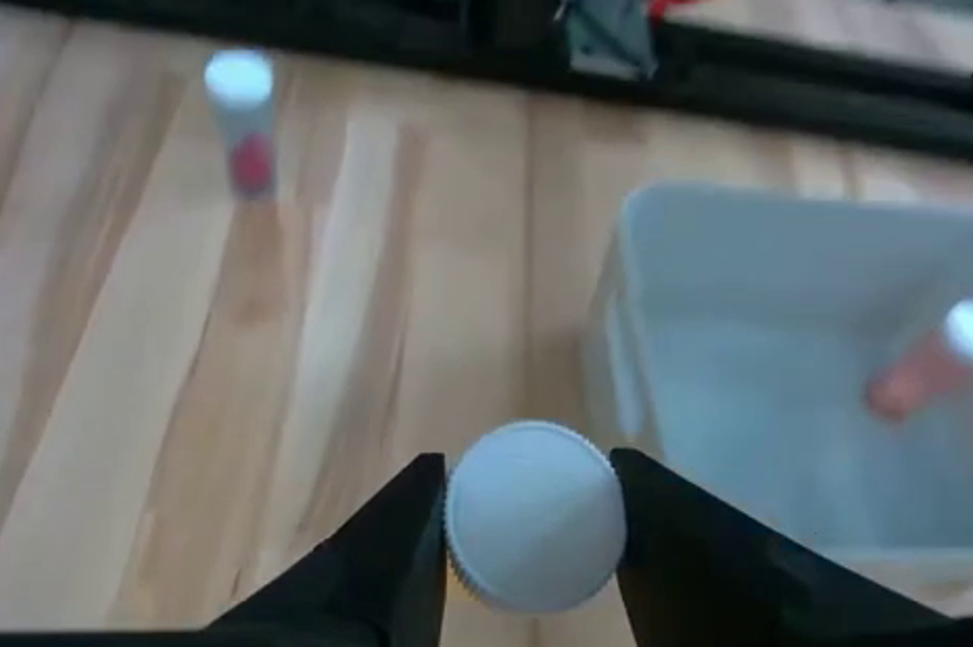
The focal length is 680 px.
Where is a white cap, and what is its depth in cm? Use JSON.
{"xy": [533, 514], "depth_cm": 9.5}
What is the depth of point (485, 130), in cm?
37.9
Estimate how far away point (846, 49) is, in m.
0.444
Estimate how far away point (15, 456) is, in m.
0.247
